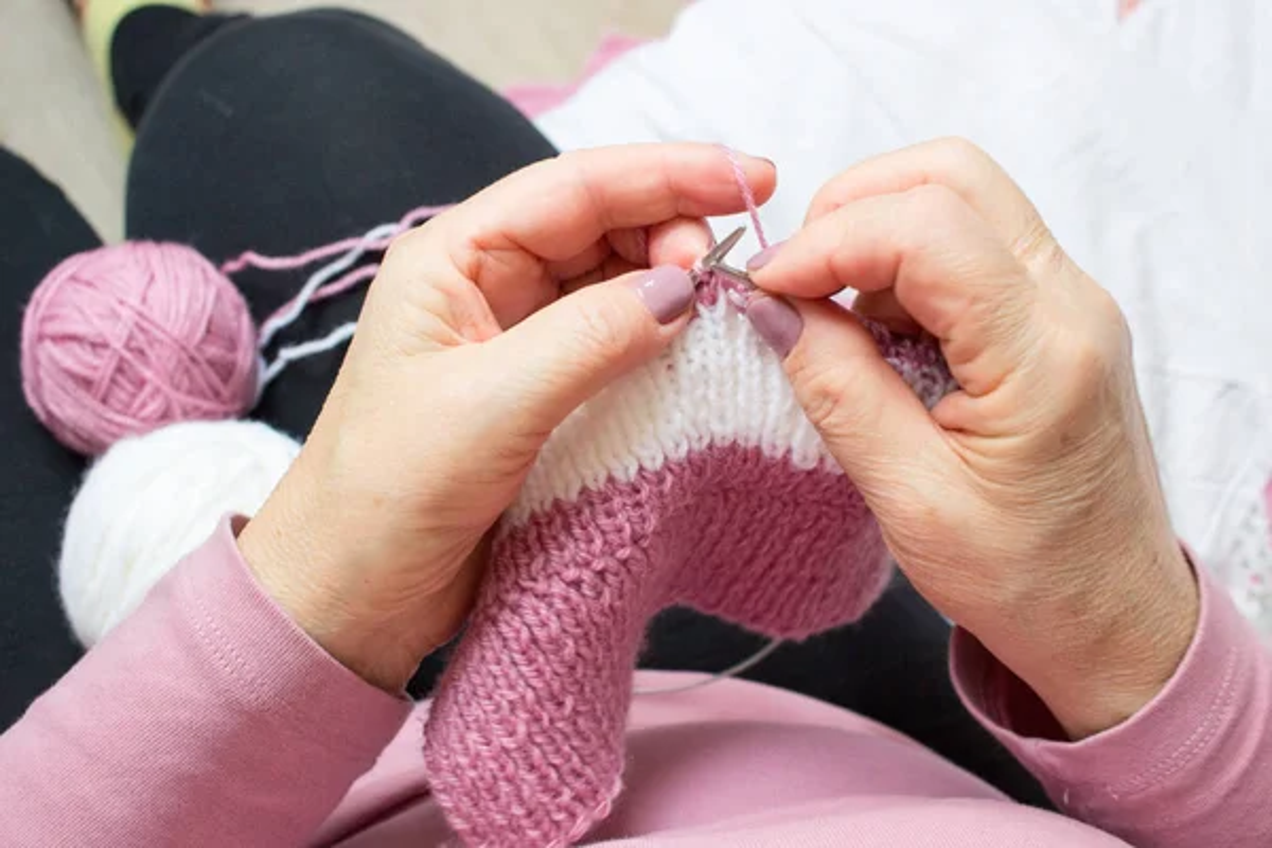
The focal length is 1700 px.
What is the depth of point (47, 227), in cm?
63.4
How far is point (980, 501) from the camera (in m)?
0.38
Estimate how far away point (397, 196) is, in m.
0.59
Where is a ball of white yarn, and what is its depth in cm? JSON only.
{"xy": [157, 511], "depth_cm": 54.5}
